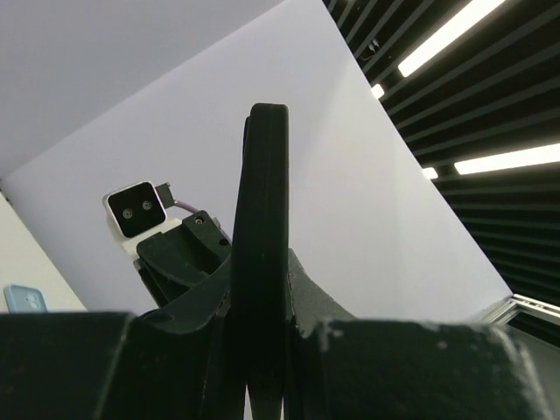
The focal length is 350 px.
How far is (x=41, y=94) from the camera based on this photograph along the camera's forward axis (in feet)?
2.099

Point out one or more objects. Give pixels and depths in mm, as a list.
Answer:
- case (24, 300): 634 mm

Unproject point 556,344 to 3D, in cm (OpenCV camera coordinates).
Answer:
(249.6, 117.1, 305.7)

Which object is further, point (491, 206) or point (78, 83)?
point (491, 206)

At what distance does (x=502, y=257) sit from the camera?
123.00 inches

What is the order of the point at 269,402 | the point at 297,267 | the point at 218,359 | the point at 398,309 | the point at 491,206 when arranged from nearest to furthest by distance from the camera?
the point at 218,359 → the point at 269,402 → the point at 297,267 → the point at 398,309 → the point at 491,206

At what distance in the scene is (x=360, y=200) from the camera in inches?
37.30

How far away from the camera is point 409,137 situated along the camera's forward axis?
322.5 centimetres

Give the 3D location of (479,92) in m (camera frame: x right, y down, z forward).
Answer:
(1.331, -0.806, 2.256)

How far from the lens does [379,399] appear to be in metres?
0.030

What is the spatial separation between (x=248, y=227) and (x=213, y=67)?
0.907m

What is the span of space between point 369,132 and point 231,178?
402mm

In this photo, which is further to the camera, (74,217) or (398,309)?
(398,309)

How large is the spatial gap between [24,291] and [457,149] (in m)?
2.987

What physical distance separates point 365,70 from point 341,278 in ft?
9.096

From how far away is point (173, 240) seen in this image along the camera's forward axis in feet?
0.922

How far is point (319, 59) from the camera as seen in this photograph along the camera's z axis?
3.043 ft

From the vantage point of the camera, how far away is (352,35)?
10.098 ft
